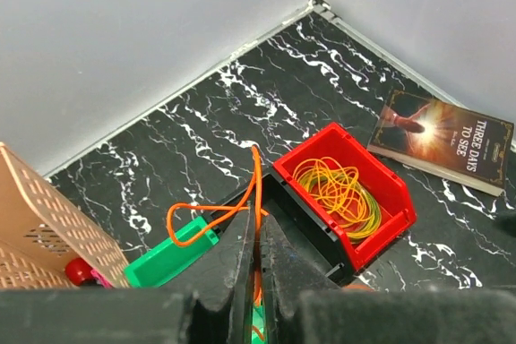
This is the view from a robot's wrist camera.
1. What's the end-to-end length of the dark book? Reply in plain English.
From one end to the other, the dark book is roughly 20.5 centimetres.
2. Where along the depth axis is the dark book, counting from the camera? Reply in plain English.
In this image, the depth of the dark book is roughly 62.7 centimetres.
